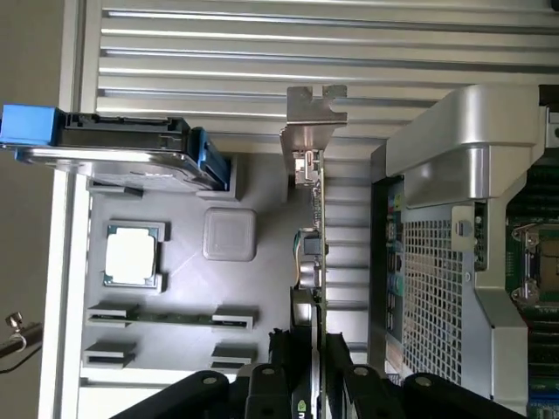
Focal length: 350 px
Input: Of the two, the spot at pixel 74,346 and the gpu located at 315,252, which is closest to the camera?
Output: The closer one is the gpu located at 315,252.
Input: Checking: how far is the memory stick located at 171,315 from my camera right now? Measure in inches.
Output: Around 12.4 inches.
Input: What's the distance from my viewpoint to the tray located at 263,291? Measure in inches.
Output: About 12.7 inches.
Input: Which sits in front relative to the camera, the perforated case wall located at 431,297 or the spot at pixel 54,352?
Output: The perforated case wall located at 431,297 is closer.
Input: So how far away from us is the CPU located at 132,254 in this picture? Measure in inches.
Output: Maybe 12.2 inches.
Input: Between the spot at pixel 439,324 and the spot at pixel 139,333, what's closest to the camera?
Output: The spot at pixel 439,324 sits closer.
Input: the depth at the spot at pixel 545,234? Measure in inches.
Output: 12.3 inches, roughly.
